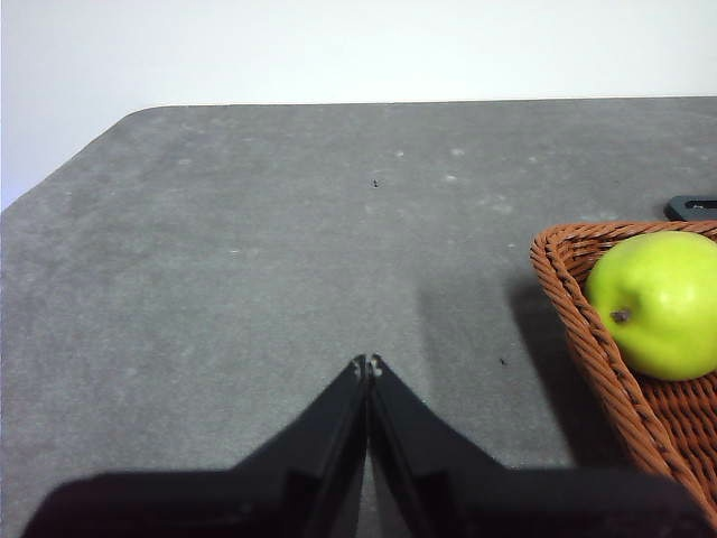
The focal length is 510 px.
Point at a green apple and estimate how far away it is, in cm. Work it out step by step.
Position in the image: (651, 288)
Opposite edges: (650, 233), (650, 374)
Size in pixels = 374 - 233 = 141 px
Actual size ~ 6.9 cm
Distance from the camera = focal length * actual size / size in pixels = 510 * 6.9 / 141 = 25.0 cm
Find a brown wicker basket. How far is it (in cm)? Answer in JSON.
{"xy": [666, 439], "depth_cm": 17.6}
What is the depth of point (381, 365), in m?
0.12
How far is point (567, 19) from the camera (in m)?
0.68
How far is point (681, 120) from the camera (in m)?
0.65
